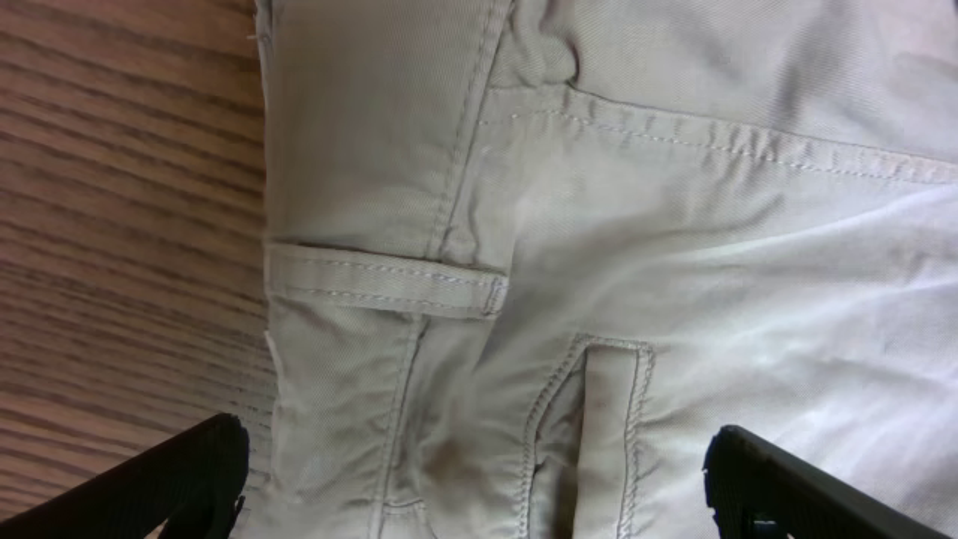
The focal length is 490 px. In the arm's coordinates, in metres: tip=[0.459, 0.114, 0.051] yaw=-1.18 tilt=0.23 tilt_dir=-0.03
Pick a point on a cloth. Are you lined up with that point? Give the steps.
Cloth: pixel (614, 193)
Going straight down, the gripper lands at: (462, 337)
Error right in the picture ≈ 0.043 m
Error up in the picture ≈ 0.044 m
Picture right, in the arm's axes = (cos(yaw), sin(yaw)) = (cos(-1.18), sin(-1.18)) = (0.381, -0.925)
Picture up, in the arm's axes = (-sin(yaw), cos(yaw)) = (0.925, 0.381)
Move = error right · picture right + error up · picture up = 0.043 · (0.381, -0.925) + 0.044 · (0.925, 0.381) = (0.057, -0.023) m
New position = tip + move = (0.459, 0.114) + (0.057, -0.023) = (0.516, 0.091) m
Distance to move = √(0.057² + (-0.023)²) = 0.061 m
Lined up (within 0.02 m)? 0.061 ≥ 0.02, so no
